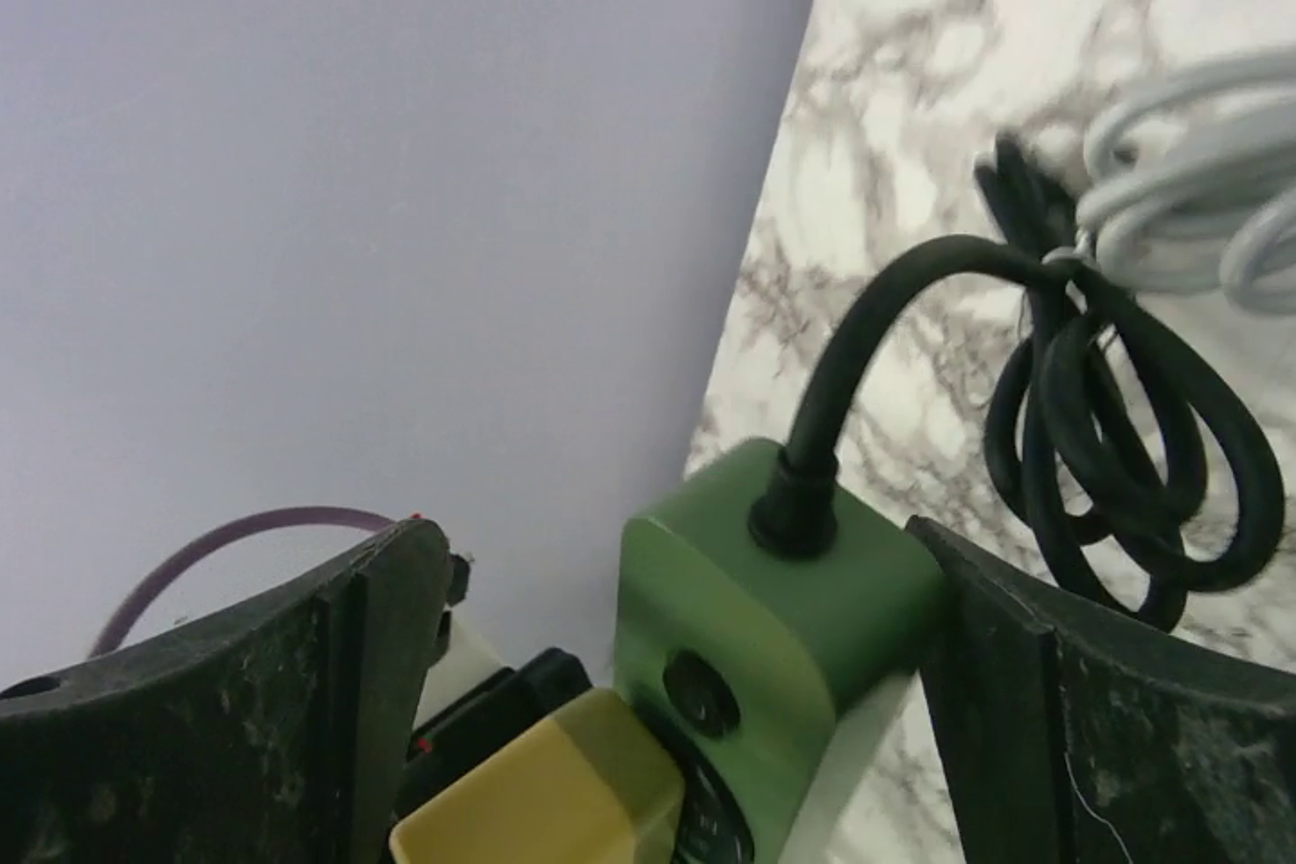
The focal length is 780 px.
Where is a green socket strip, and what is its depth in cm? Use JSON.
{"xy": [767, 643], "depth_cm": 11.1}
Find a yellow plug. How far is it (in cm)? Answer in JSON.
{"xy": [571, 796], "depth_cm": 14.5}
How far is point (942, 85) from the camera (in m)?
0.39
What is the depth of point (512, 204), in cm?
54.3
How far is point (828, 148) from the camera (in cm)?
48.1
